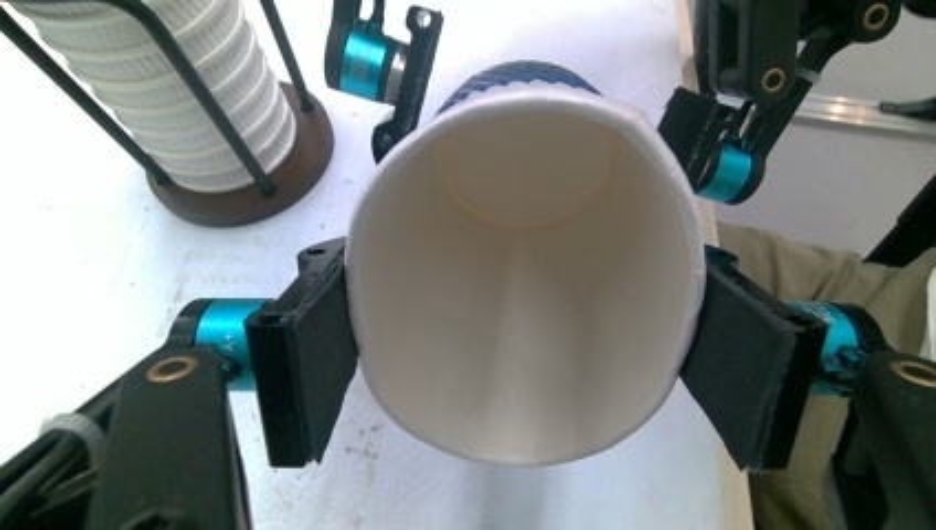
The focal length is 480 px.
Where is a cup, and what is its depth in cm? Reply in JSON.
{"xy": [524, 261], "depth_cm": 14.9}
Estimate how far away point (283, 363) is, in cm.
7.0
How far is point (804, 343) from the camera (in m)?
0.067
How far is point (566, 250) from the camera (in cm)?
14.5
